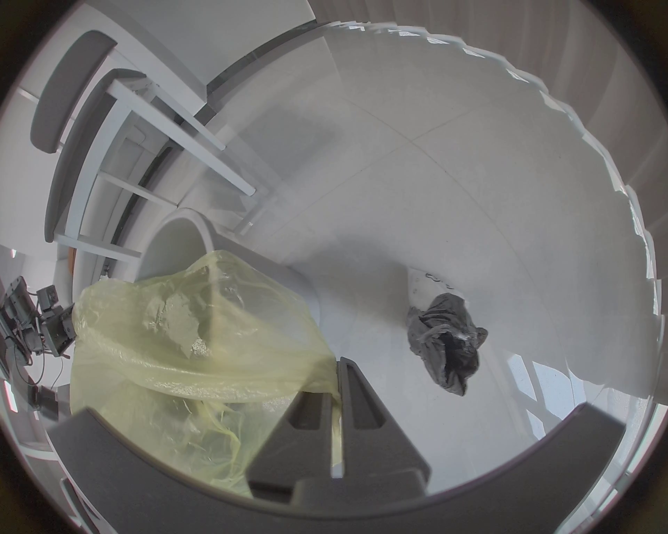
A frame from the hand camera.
The point at (492, 341) sits 228 mm from the camera.
The estimated distance from the point at (492, 341) to the point at (334, 150) is 517 mm.
Comparing the point at (270, 111) and the point at (334, 150), the smaller distance from the camera belongs to the point at (334, 150).
The point at (234, 202) lies at a distance from the point at (291, 133) of about 271 mm.
Between the point at (291, 133) and the point at (383, 321), the one that lies farther from the camera is the point at (291, 133).
Along the camera's viewing axis, the point at (234, 202) is 477 mm out.
